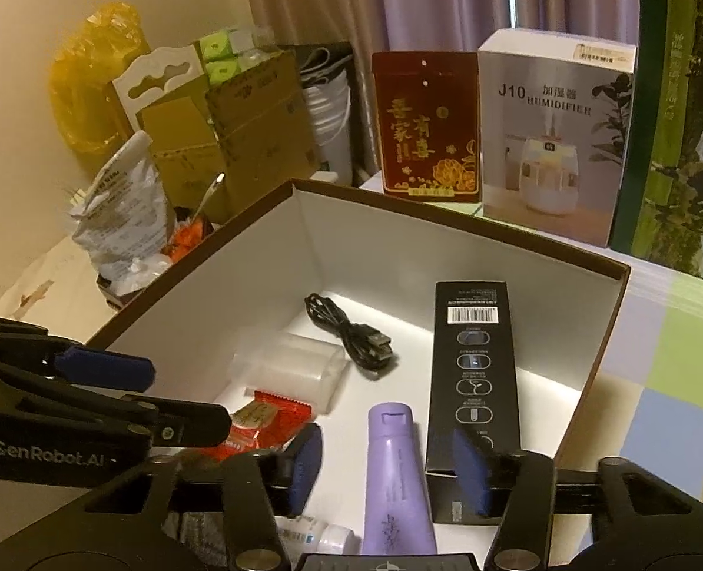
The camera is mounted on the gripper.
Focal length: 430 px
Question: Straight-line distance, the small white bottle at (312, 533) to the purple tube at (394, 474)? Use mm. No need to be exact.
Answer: Roughly 60 mm.

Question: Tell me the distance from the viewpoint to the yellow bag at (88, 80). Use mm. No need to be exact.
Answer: Roughly 1036 mm.

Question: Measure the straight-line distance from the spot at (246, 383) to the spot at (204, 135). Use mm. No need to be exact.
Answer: Roughly 803 mm.

